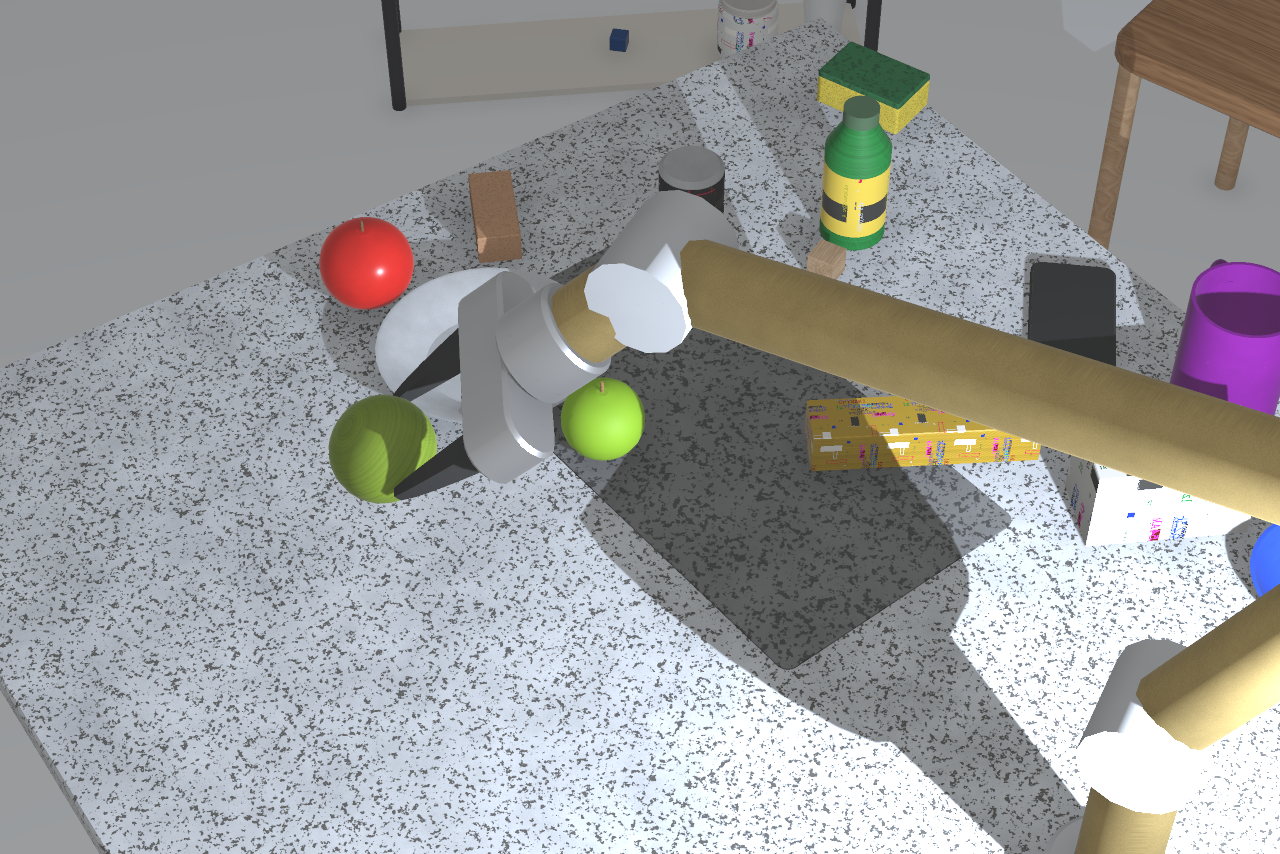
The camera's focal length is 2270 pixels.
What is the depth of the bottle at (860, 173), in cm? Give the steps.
Real span ≈ 5.5 cm
Opposite edges: (823, 170), (889, 176)
Apparent span = √((889 − 823)² + (176 − 170)²) = 66 px
Depth = focal length × real span ÷ apparent span = 2270 × 5.5 ÷ 66 = 189.2 cm
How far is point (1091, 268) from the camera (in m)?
1.90
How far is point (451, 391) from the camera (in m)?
1.81
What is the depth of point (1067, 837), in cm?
148.4
